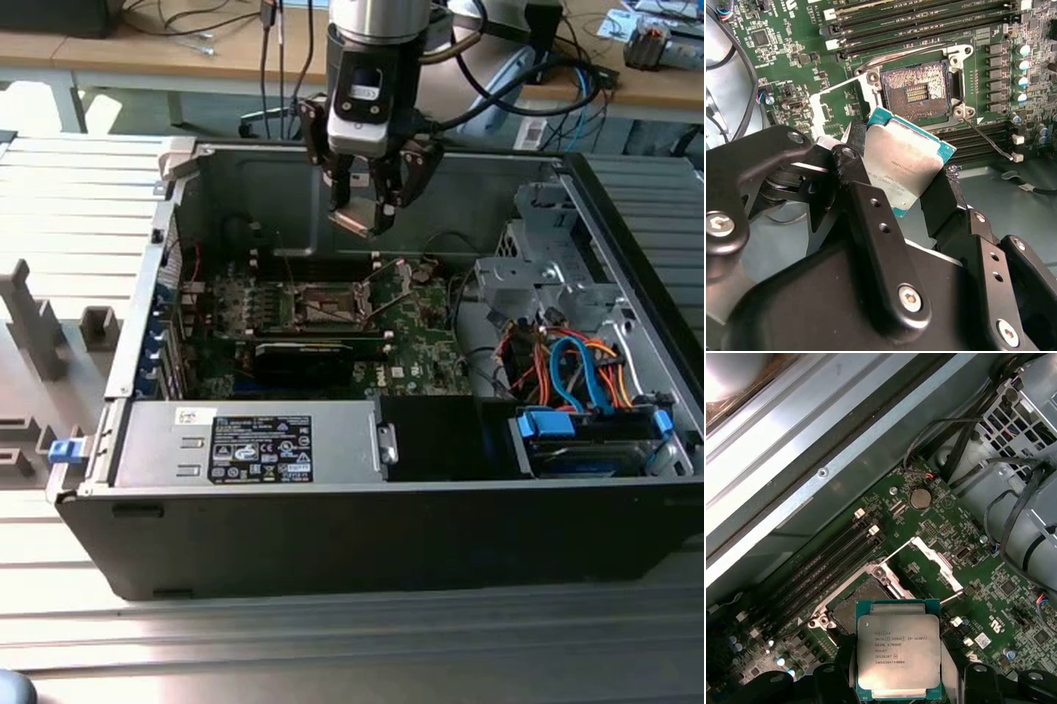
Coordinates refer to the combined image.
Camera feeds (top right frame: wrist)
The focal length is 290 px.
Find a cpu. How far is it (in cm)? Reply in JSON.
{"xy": [906, 157], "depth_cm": 14.1}
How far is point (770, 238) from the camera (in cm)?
27.9
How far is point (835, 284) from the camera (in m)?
0.065
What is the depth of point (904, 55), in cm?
24.5
